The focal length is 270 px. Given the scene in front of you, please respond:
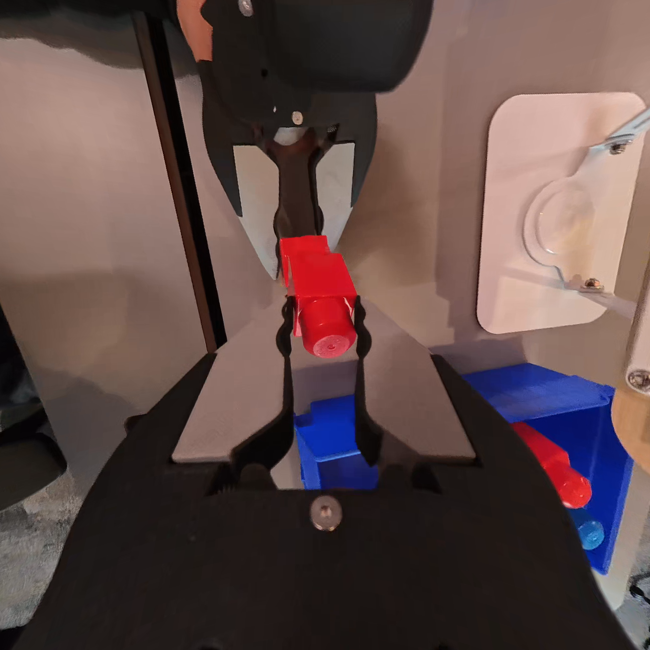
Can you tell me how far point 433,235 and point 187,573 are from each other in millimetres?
294

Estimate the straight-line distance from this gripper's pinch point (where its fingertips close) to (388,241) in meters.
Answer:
0.148

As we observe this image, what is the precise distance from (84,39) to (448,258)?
343 mm

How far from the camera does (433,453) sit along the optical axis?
64mm

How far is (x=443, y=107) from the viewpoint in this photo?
0.245m

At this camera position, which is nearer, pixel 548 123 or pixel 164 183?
pixel 164 183

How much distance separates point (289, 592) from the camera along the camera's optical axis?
0.041 m

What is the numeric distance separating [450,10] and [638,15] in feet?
0.597

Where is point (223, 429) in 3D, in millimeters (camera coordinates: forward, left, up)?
(69, 26, -26)

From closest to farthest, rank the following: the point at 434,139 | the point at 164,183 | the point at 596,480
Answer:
the point at 164,183 → the point at 434,139 → the point at 596,480

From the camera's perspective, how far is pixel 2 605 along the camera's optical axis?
3.920 feet

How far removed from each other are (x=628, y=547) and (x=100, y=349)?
808mm

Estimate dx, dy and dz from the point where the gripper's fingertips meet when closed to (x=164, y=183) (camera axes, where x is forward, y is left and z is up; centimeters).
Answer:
(7.7, 13.4, 10.4)

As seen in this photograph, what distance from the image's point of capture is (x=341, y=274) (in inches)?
5.71

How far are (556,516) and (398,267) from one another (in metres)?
0.244

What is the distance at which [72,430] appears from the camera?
10.63 inches

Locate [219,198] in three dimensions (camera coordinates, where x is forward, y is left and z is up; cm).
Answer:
(23.8, 9.2, 11.0)

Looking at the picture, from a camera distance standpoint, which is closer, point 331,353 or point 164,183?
point 331,353

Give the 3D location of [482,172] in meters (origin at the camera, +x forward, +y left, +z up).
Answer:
(0.264, -0.152, 0.147)

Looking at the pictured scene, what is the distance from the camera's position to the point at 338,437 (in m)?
0.221

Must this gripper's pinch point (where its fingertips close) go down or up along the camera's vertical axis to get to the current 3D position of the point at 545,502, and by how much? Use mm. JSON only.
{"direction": "down", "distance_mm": 50}

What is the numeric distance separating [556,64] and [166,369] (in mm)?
463

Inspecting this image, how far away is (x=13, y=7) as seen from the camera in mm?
186

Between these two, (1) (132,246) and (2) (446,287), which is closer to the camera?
(1) (132,246)

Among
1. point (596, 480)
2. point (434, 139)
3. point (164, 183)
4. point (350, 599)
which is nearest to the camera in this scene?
point (350, 599)

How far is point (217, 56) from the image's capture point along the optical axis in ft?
0.395

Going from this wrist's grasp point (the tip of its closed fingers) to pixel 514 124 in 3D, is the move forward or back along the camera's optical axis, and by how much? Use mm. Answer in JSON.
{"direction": "forward", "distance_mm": 100}
